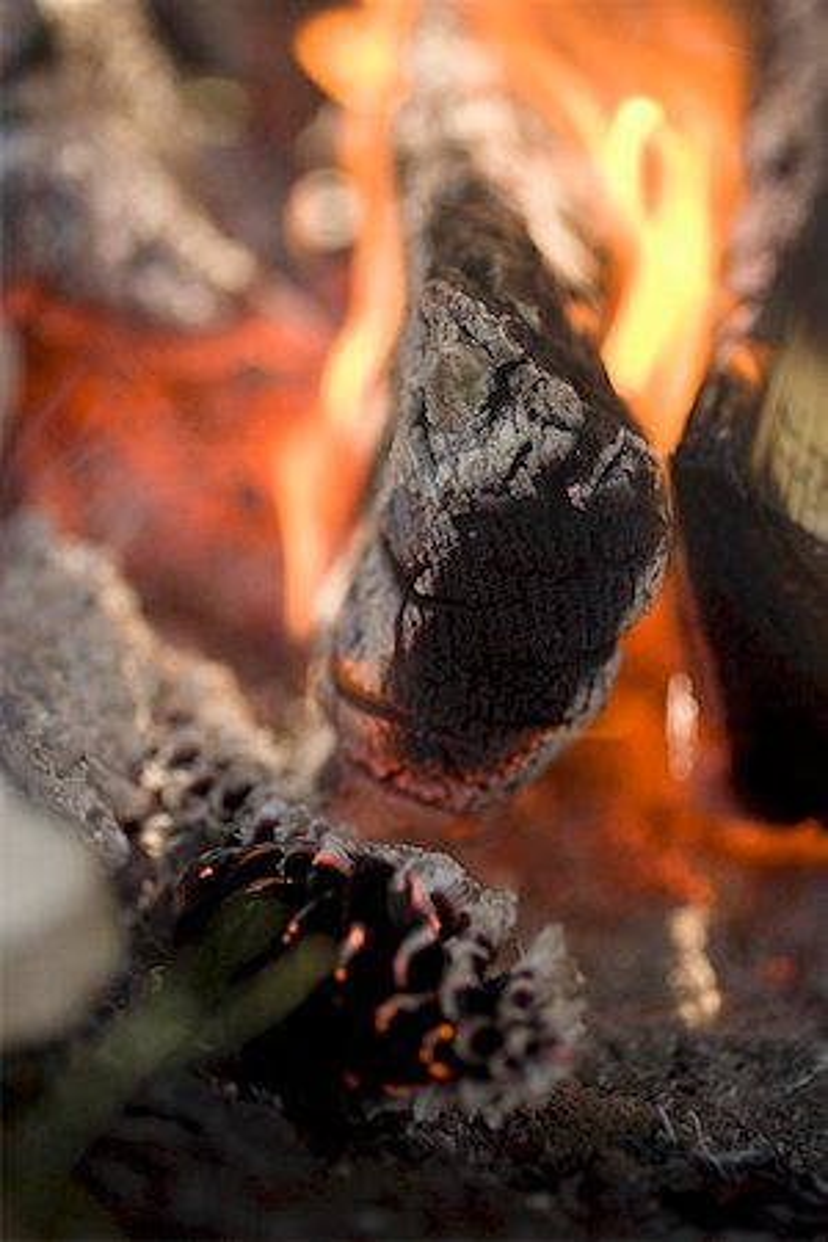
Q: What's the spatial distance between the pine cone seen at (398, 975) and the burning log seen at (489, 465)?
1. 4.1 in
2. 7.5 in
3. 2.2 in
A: 1
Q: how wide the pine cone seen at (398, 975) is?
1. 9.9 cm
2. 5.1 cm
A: 2
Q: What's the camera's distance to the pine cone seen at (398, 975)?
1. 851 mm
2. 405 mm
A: 2
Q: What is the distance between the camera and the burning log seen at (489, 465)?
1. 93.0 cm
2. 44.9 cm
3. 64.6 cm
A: 2
